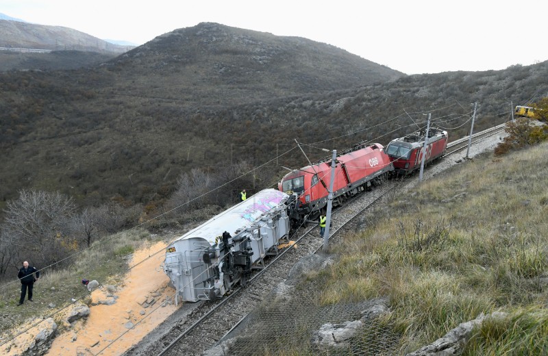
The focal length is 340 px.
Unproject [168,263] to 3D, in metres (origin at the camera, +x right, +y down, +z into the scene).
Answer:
(-3.77, 3.04, 12.13)

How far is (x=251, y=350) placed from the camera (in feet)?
23.4

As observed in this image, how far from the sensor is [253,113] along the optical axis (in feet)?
164

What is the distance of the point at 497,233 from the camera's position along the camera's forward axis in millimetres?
8695

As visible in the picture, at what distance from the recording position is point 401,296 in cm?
630

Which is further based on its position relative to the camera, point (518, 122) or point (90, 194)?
point (90, 194)

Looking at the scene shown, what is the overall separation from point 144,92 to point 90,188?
128 ft

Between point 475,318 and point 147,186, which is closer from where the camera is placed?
point 475,318

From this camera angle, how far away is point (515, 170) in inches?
664

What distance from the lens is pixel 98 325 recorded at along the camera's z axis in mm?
11656

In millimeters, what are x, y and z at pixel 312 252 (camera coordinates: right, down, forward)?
(1714, 3322, 15078)

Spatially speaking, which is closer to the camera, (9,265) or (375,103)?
(9,265)

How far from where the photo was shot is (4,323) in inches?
425

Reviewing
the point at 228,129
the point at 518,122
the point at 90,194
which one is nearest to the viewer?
the point at 518,122

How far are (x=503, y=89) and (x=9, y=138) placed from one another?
2509 inches

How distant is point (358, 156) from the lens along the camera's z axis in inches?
806

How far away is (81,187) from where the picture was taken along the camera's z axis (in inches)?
1423

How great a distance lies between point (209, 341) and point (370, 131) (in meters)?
33.2

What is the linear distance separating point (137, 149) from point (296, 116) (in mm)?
21579

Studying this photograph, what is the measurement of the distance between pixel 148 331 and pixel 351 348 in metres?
8.64

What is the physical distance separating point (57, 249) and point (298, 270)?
41.1ft

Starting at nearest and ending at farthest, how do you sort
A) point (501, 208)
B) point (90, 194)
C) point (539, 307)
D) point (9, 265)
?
point (539, 307), point (501, 208), point (9, 265), point (90, 194)

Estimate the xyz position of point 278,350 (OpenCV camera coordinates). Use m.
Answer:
(0.08, 3.26, 6.41)
